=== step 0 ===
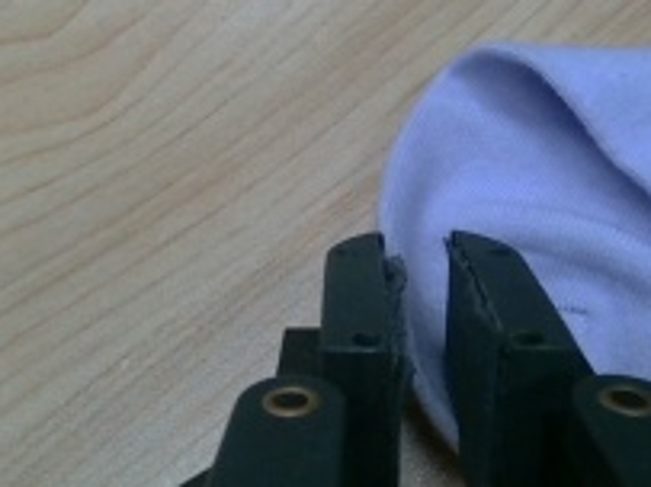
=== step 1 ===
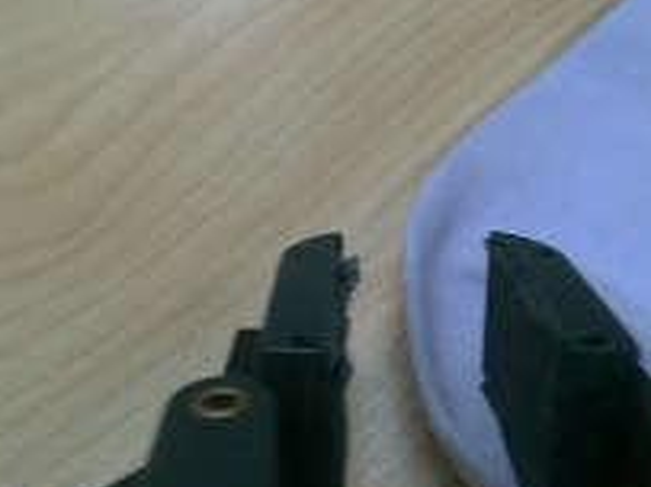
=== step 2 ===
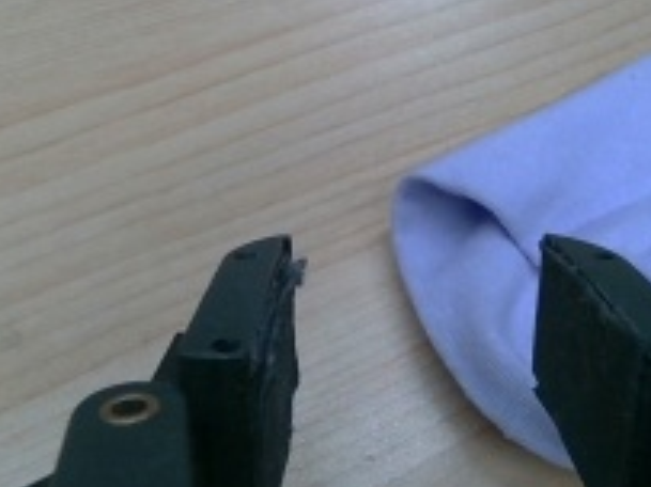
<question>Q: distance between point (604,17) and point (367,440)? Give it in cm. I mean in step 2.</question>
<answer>Best guess: 14.7 centimetres.</answer>
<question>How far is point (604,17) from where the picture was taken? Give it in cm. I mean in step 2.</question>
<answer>That's 20.6 centimetres.</answer>
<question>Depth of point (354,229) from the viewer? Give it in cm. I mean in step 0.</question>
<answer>Maybe 11.6 centimetres.</answer>
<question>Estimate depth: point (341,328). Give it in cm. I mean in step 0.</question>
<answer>Maybe 7.6 centimetres.</answer>
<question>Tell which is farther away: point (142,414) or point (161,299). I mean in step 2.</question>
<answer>Point (161,299) lies farther out.</answer>
